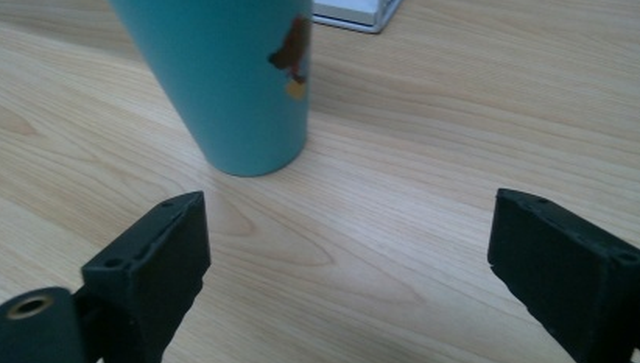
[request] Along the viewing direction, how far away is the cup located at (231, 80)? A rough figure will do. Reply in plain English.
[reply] It's 0.12 metres away.
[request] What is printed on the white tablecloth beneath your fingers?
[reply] There is no white tablecloth; the surface below is a light wood-grain tabletop.
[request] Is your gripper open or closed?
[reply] The gripper is open, with its two fingers spread wide apart.
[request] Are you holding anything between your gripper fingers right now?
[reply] No, nothing is held.
